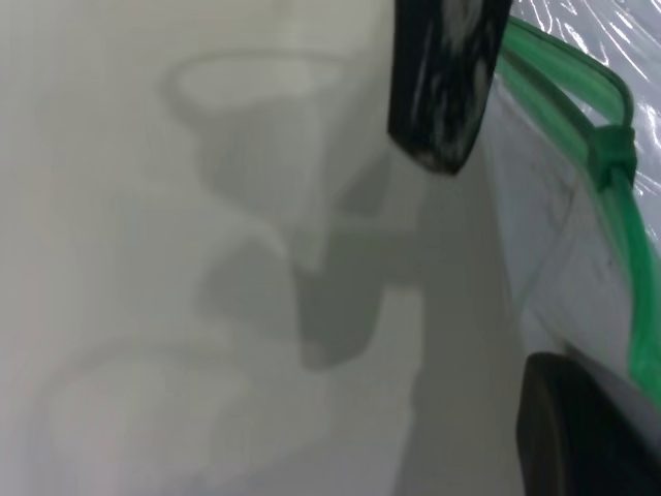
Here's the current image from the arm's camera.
**Which of these is closer to the viewer: the surface at column 6, row 433 or the surface at column 102, row 131?**
The surface at column 6, row 433

